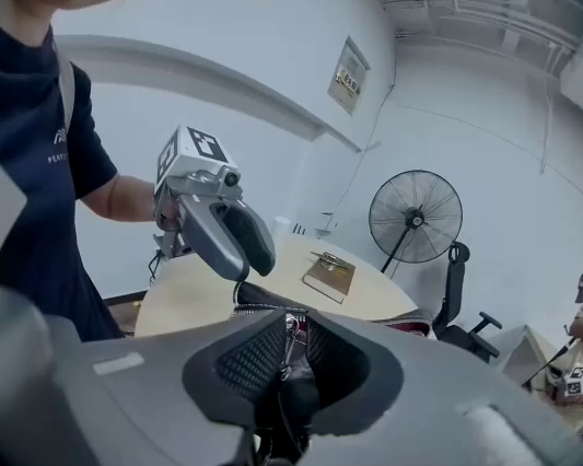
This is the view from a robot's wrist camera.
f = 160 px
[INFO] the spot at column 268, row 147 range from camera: 1.05m
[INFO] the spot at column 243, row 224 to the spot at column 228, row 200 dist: 0.04m
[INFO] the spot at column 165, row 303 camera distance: 0.35m
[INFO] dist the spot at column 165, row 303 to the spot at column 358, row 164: 1.97m
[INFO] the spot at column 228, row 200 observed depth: 0.21m
